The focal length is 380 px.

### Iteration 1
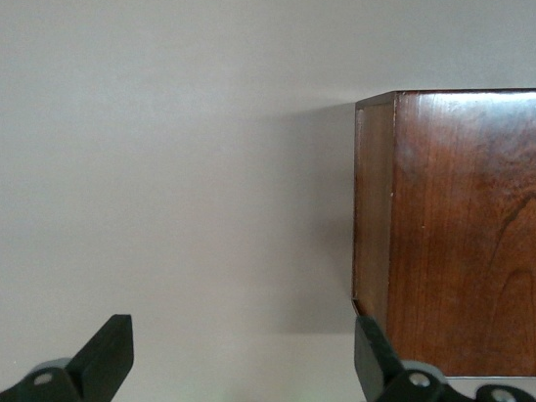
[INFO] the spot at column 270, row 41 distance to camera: 59.7 cm
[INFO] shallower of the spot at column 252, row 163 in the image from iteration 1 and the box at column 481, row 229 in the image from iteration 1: the box at column 481, row 229 in the image from iteration 1
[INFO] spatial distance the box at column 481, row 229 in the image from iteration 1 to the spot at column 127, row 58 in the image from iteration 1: 56.8 cm

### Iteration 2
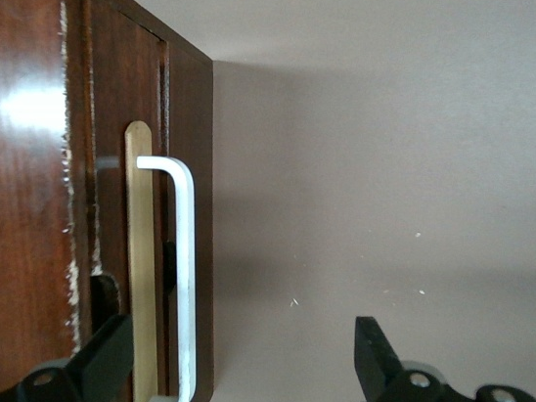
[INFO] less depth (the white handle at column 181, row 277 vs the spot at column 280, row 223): the white handle at column 181, row 277
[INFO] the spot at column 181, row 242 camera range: 22.3 cm
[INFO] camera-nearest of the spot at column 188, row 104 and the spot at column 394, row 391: the spot at column 394, row 391
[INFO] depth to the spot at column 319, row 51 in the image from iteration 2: 34.8 cm
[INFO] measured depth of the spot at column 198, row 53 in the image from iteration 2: 32.9 cm

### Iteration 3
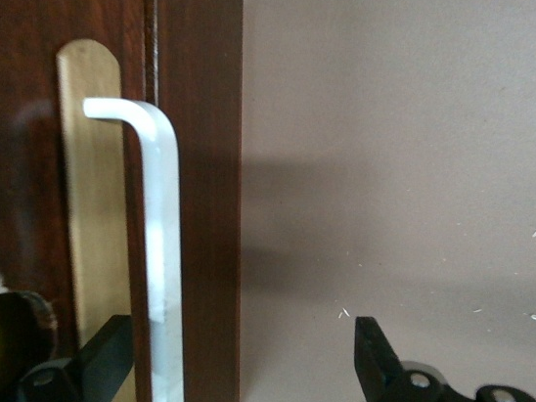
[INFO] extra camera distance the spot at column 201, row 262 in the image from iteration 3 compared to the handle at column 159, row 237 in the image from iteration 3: 10.1 cm
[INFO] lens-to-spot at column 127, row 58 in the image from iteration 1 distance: 60.8 cm

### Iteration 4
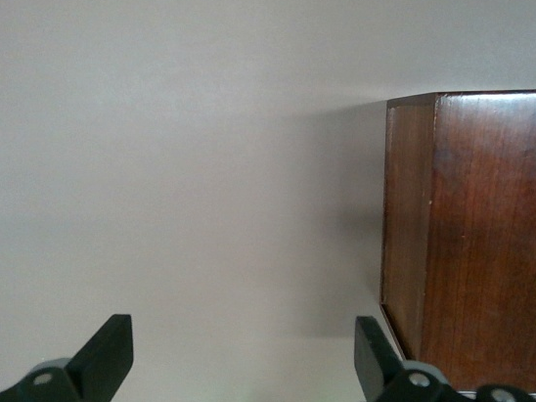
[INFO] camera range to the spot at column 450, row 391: 11.4 cm
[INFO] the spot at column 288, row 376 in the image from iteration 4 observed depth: 70.1 cm
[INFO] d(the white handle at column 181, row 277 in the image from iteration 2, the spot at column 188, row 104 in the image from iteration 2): 14.7 cm
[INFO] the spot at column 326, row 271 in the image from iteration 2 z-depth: 37.3 cm
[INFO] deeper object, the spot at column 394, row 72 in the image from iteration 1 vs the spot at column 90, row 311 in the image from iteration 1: the spot at column 90, row 311 in the image from iteration 1
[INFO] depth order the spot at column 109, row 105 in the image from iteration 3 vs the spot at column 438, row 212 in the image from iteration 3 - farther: the spot at column 438, row 212 in the image from iteration 3
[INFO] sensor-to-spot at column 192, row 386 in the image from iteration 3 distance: 23.9 cm
